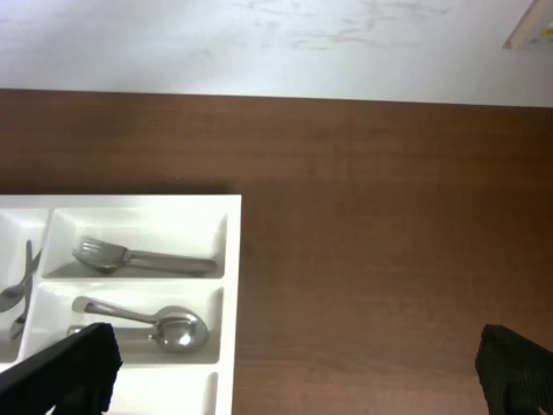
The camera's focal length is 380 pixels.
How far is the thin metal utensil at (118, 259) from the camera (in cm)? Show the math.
Actual size: about 19.1 cm
Edge pixels: (72, 251), (204, 275)
Apparent size = sqrt((204 - 72)^2 + (275 - 251)^2) = 134 px
Distance = focal length * actual size / apparent size = 380 * 19.1 / 134 = 54.2 cm
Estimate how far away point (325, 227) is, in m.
0.563
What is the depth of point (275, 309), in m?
0.520
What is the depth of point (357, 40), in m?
0.523
